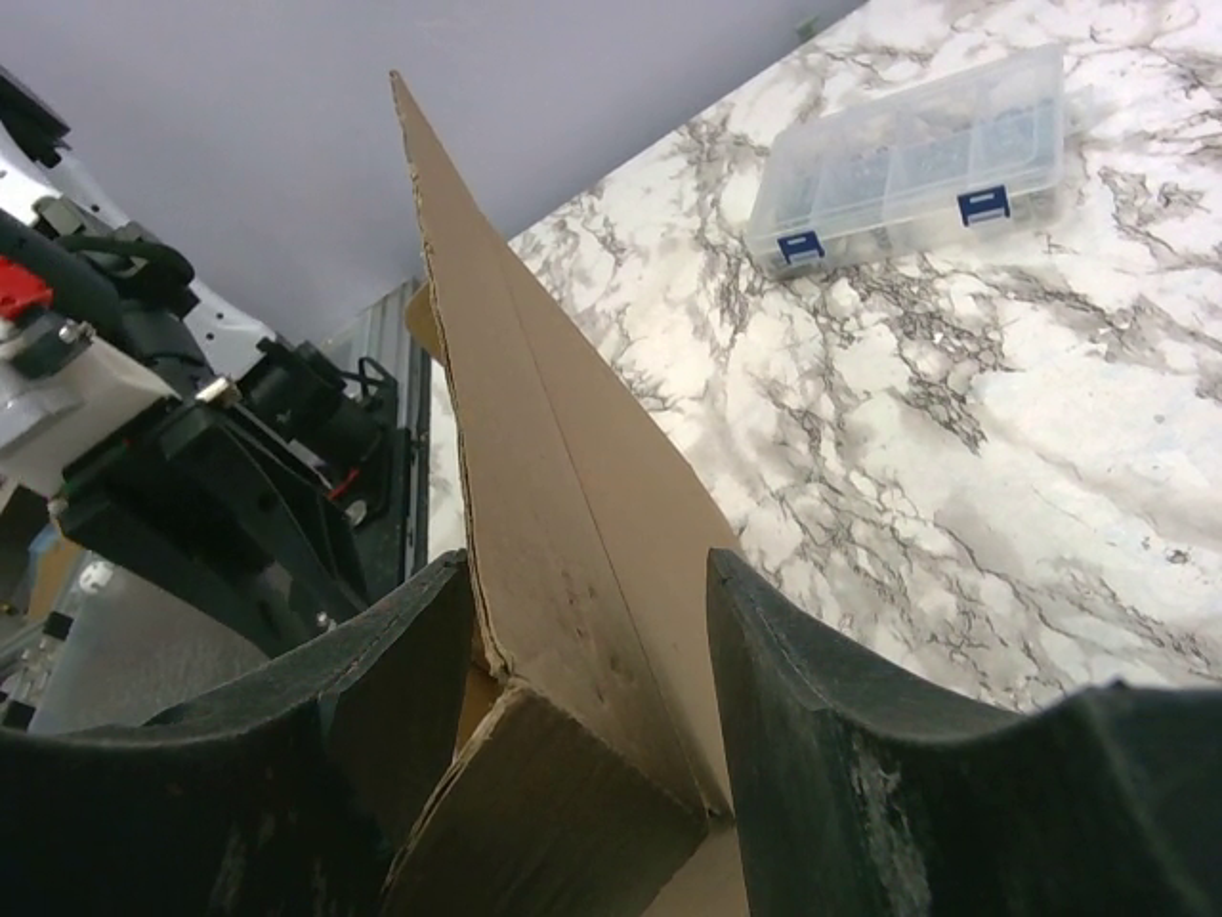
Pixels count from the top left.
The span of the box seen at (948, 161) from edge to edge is 8 inches.
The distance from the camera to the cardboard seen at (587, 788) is 4 inches.
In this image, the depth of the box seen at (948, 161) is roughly 19 inches.
